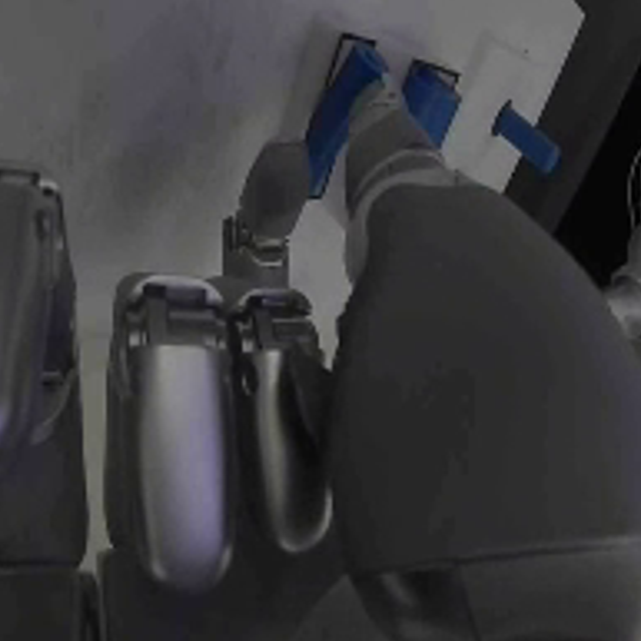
point 552,88 camera depth (centimetres): 32.5
spatial distance point 552,88 to point 28,97 (centimetres): 37.5
real distance point 88,360 to point 131,154 (centimetres): 7.0
closest between point 88,360 and point 61,134: point 61,134
depth to point 131,154 (centimetres): 12.6
closest to lens, point 479,31 or point 602,18: point 479,31
